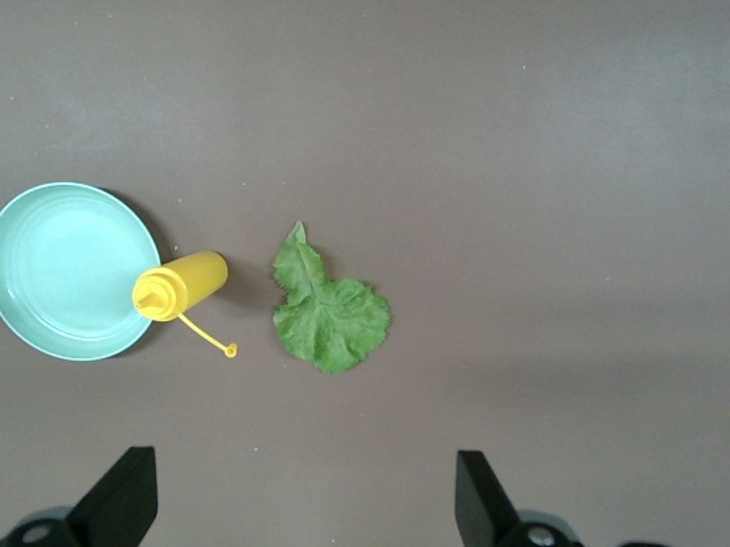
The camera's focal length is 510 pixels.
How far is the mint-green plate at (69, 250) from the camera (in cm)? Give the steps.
Physical span ≈ 19.7 cm
Edge pixels: (55, 355), (84, 185)
Apparent span = √((84 - 55)² + (355 - 185)²) = 172 px
Depth = focal length · physical span / apparent span = 510 · 19.7 / 172 = 58.4 cm
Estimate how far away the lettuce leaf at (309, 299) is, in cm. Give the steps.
Physical span ≈ 14.4 cm
Edge pixels: (274, 267), (368, 354)
Apparent span = √((368 - 274)² + (354 - 267)²) = 128 px
Depth = focal length · physical span / apparent span = 510 · 14.4 / 128 = 57.4 cm
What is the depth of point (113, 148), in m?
0.555
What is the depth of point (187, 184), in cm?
55.9
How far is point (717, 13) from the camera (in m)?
0.508
